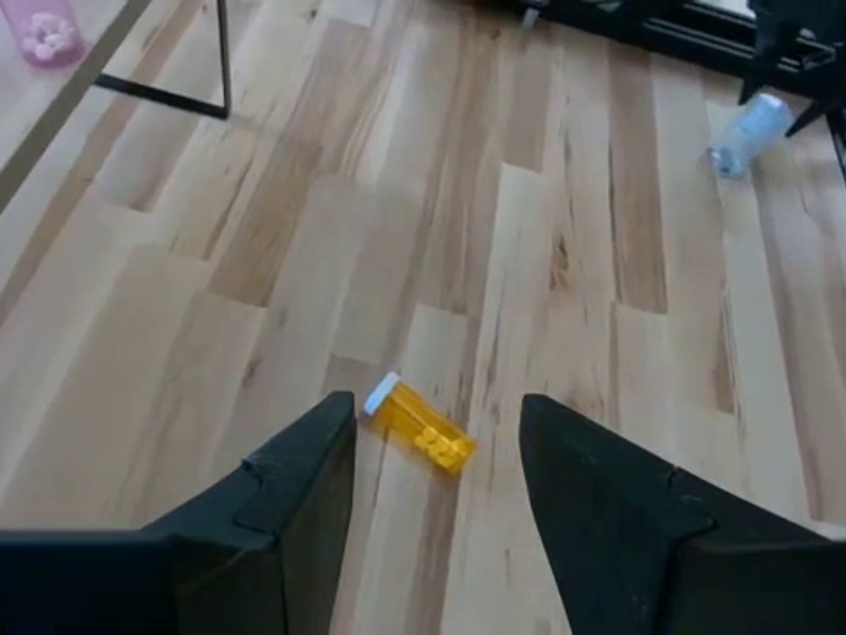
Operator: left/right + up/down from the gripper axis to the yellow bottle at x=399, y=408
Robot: left 0.010m, then down 0.096m
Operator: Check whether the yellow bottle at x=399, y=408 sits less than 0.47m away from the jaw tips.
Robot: yes
